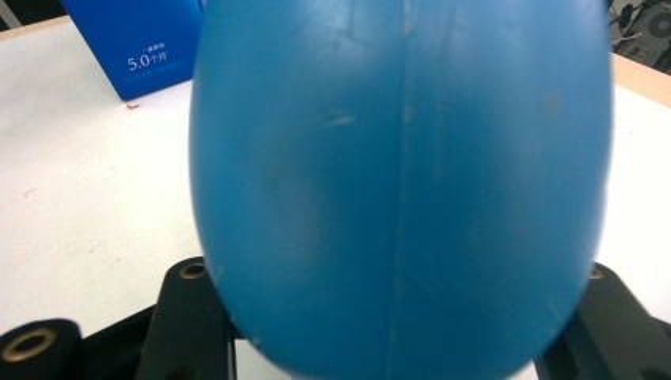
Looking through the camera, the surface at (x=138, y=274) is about 19.6 centimeters away.
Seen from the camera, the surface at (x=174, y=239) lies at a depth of 21.1 centimeters.
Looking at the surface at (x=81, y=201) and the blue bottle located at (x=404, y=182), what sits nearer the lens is the blue bottle located at (x=404, y=182).
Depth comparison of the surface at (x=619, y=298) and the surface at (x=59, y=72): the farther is the surface at (x=59, y=72).
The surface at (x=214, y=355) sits 6.0 centimeters from the camera.
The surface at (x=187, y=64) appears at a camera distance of 31.0 centimeters.
